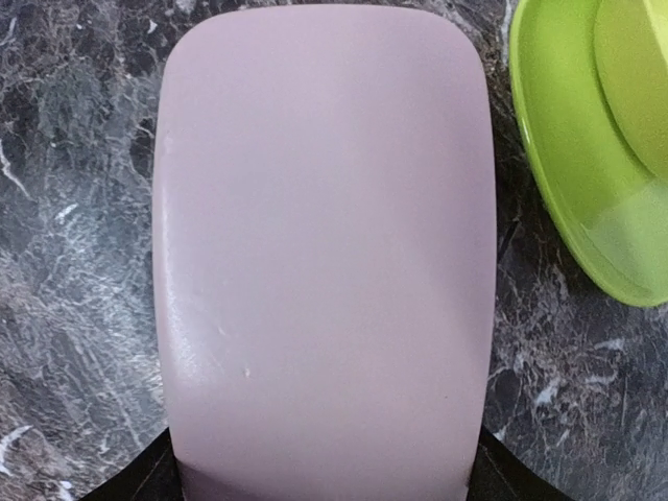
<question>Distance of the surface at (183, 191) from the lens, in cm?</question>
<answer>about 6.4 centimetres</answer>
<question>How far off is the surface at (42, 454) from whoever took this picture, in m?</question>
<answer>about 0.106 metres</answer>
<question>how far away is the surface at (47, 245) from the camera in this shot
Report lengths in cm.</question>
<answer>about 10.4 centimetres</answer>
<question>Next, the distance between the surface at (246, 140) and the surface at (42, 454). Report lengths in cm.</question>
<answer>about 16.1 centimetres</answer>
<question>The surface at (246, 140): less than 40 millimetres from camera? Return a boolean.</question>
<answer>false</answer>
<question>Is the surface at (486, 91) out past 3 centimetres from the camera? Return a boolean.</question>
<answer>true</answer>
